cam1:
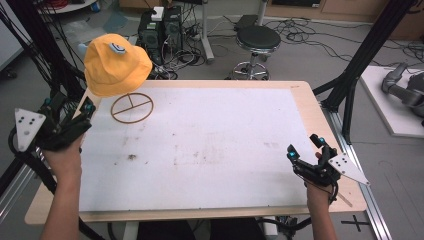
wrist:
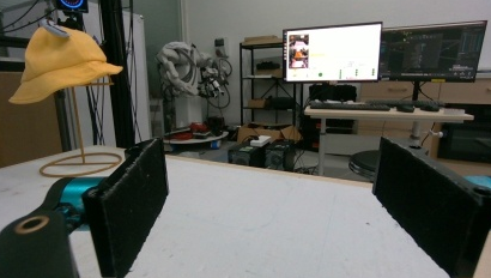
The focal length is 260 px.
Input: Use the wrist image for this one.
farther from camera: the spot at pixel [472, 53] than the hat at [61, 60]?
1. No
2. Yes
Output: 2
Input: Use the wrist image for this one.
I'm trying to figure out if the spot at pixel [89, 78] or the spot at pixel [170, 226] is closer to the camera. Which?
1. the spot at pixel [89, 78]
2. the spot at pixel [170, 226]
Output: 2
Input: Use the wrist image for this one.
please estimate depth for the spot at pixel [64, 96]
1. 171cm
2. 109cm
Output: 1
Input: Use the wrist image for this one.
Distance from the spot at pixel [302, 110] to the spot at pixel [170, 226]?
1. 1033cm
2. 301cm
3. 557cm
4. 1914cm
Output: 2
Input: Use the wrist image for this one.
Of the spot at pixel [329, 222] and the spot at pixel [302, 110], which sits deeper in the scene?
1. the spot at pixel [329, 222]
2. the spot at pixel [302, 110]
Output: 2
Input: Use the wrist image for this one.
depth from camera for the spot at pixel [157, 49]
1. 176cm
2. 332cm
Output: 2
